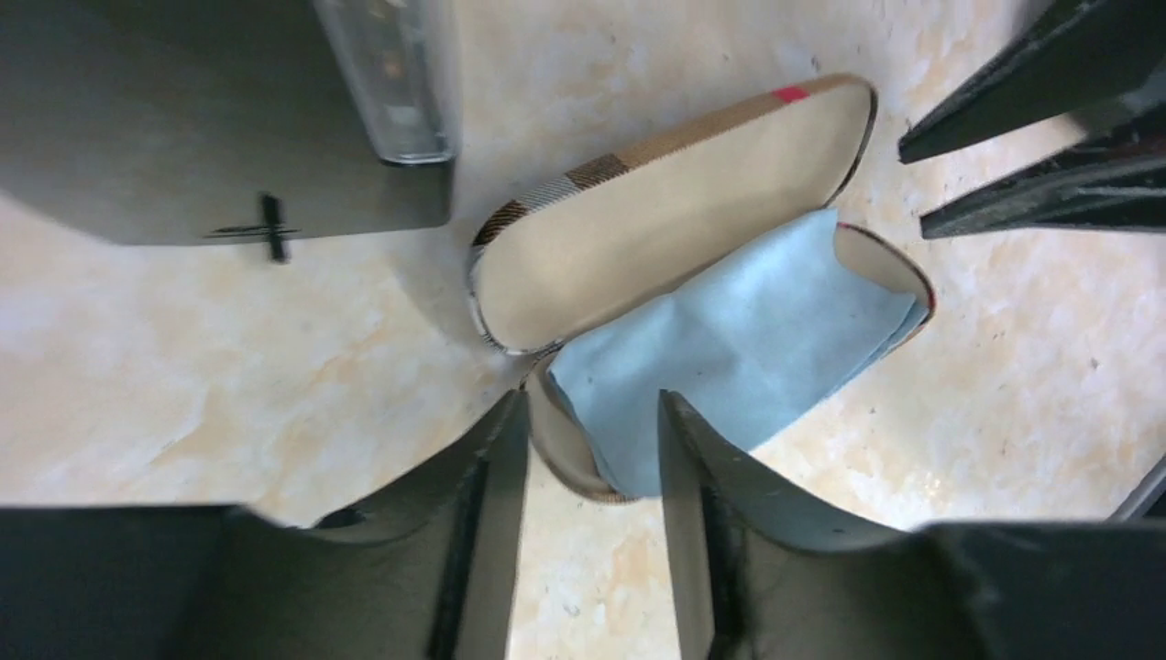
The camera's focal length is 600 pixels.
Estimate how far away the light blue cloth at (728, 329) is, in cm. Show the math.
Actual size ≈ 5.9 cm
Edges: (699, 275), (783, 428)
Apparent size = √((783 - 699)² + (428 - 275)²) = 175 px
Distance from the camera = focal length · actual size / apparent size = 600 · 5.9 / 175 = 20.2 cm
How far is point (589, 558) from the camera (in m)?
0.223
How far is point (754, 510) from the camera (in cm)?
7.7
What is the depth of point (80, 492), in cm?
16.6
